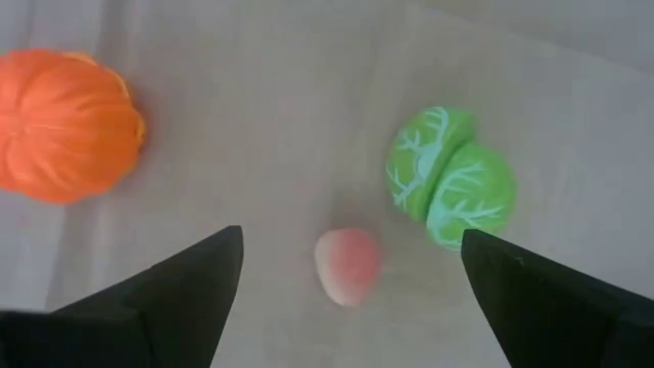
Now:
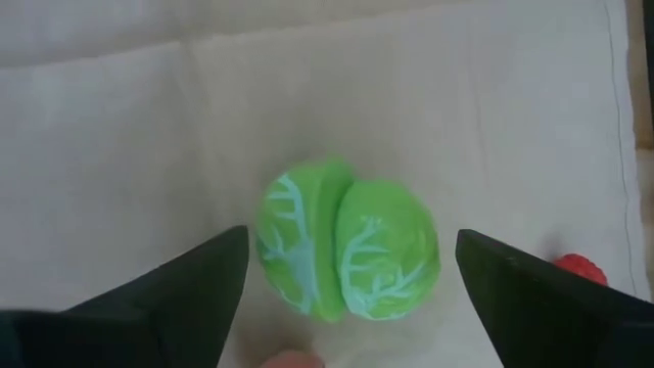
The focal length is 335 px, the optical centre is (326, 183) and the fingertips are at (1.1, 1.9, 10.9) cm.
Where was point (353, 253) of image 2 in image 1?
[454, 177]
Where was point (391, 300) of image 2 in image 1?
[462, 224]
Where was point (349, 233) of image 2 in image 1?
[459, 164]
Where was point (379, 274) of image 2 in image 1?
[466, 199]
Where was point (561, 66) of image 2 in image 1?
out of view
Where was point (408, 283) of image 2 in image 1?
[482, 216]
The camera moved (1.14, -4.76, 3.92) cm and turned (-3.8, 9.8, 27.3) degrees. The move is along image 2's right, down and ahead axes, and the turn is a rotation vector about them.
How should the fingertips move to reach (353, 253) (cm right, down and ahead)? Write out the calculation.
Match in image 1: (454, 177)
Lens distortion: small
With the camera's turn undone = (454, 177) rotated by (3.8, -9.8, -27.3) degrees = (373, 113)
Shift in y = 113 − 253 = -140 px
Pixels from centre = 113 − 183 = -70 px
Depth = (focal length × move down − pixels from centre × move ahead) / shift = (335 × (-4.76) − (-70) × 3.92) / (-140) = (-1594.6 − (-274.4)) / (-140) = -1320.2 / (-140) = 9.4 cm
Right of the camera = (x − centre x) × depth / focal length = (353 − 326) × 9.4 / 335 = 0.8 cm
Down from the camera = (y − centre y) × depth / focal length = (253 − 183) × 9.4 / 335 = 2.0 cm
From the fingertips = (right, down, depth) − fingertips = (0.8, 2.0, 9.4) − (1.1, 1.9, 10.9) = (-0.3, 0.1, -1.5) cm
If I closed now, would that point be between the fingertips? yes
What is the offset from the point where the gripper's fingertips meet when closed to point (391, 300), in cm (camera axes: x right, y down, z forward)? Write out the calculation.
Match in image 1: (462, 224)
Lens distortion: small
With the camera's turn undone = (462, 224) rotated by (3.8, -9.8, -27.3) degrees = (399, 151)
Shift in y = 151 − 300 = -149 px
Pixels from centre = 151 − 183 = -32 px
Depth = (focal length × move down − pixels from centre × move ahead) / shift = (335 × (-4.76) − (-32) × 3.92) / (-149) = (-1594.6 − (-125.44)) / (-149) = -1469.16 / (-149) = 9.9 cm
Right of the camera = (x − centre x) × depth / focal length = (391 − 326) × 9.9 / 335 = 1.9 cm
Down from the camera = (y − centre y) × depth / focal length = (300 − 183) × 9.9 / 335 = 3.5 cm
From the fingertips = (right, down, depth) − fingertips = (1.9, 3.5, 9.9) − (1.1, 1.9, 10.9) = (0.8, 1.6, -1.0) cm
If I closed now, would that point be between the fingertips? maybe
